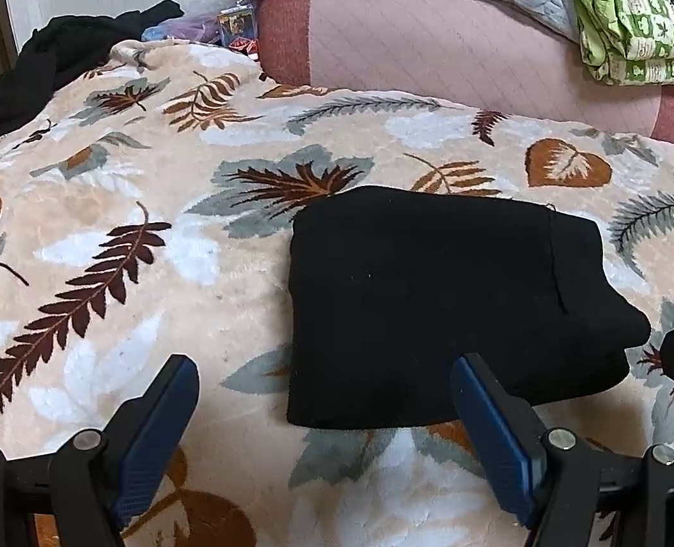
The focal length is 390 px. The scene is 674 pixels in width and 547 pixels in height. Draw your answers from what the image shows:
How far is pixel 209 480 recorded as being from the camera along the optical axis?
0.170 m

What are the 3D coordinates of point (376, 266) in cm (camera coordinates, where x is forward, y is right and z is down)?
(21.2, 2.1, -0.4)

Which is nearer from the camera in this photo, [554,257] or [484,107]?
[554,257]

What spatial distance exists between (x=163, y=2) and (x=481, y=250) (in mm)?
929

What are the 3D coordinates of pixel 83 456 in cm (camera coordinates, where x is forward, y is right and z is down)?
(6.5, -5.3, 4.0)

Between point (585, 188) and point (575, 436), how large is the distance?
1.314 feet

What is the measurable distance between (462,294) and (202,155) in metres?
0.306

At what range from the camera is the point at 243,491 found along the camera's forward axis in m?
0.169

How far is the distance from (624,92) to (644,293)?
432 mm

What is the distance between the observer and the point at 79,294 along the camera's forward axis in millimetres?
241

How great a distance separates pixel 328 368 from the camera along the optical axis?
6.79 inches

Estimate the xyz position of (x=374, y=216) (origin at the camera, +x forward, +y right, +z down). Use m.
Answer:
(0.235, 0.023, -0.034)

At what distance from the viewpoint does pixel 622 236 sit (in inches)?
12.66

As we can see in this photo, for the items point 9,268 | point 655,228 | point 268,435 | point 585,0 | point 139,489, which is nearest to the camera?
point 139,489

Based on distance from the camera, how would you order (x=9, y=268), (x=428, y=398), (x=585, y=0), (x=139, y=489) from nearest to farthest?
(x=139, y=489), (x=428, y=398), (x=9, y=268), (x=585, y=0)

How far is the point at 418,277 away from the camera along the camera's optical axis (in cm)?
20.9

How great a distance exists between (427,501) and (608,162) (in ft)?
1.578

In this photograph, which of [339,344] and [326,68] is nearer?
[339,344]

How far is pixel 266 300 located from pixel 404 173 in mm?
197

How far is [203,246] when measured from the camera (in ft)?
0.923

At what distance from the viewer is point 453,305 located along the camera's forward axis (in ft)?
0.648

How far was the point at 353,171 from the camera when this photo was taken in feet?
1.211

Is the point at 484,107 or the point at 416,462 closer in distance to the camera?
the point at 416,462
